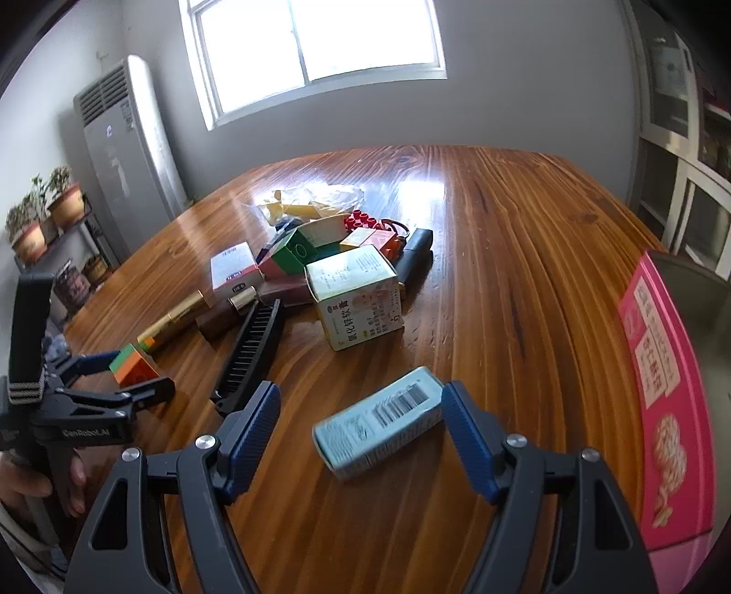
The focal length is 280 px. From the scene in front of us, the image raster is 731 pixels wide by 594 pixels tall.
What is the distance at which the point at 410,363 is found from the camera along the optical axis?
16.8 centimetres

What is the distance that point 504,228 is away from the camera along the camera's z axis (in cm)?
26.8

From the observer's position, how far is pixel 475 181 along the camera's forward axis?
0.388 metres

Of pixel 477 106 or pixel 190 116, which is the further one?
pixel 190 116

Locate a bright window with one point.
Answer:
(315, 50)

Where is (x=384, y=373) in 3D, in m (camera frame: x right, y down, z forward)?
(0.015, 0.036, 0.166)

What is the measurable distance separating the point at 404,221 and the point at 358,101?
110.8 cm

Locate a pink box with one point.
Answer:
(663,411)

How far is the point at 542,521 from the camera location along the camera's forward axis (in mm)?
83

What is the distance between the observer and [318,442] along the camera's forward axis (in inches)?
4.56

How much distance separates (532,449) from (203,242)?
0.467 meters

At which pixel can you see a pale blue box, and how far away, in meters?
(379, 425), 0.118 meters

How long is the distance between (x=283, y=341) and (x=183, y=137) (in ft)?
6.359

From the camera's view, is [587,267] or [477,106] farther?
[477,106]

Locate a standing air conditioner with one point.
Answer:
[124, 137]

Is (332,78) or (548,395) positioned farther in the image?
(332,78)

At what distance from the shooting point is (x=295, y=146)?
123.7 cm

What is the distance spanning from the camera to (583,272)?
0.198 meters

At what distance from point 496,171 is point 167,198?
1703mm

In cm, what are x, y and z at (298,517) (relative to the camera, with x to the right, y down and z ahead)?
(-3.0, 10.0, 10.8)

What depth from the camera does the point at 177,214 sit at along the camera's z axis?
1395 millimetres
